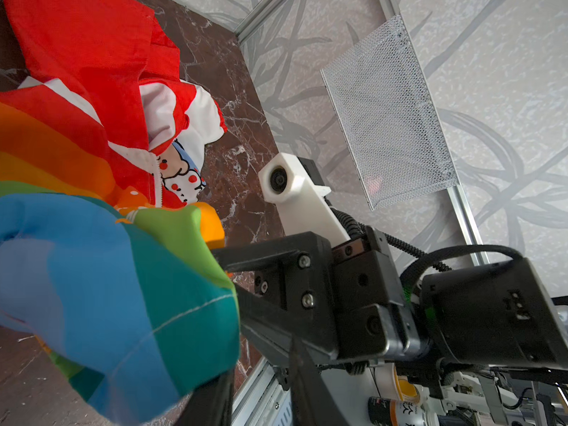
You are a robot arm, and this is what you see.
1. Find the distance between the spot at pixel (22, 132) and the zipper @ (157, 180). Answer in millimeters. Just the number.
140
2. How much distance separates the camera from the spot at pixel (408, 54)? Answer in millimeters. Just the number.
547
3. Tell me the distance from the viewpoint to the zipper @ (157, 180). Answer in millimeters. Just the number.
323
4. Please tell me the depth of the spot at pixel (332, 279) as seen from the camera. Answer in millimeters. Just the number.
147
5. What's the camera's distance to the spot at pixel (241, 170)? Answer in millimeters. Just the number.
546
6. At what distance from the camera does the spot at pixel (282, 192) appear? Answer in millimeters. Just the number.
190
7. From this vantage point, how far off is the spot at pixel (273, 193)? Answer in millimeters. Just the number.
197
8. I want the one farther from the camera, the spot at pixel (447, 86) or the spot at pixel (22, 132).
spot at pixel (447, 86)
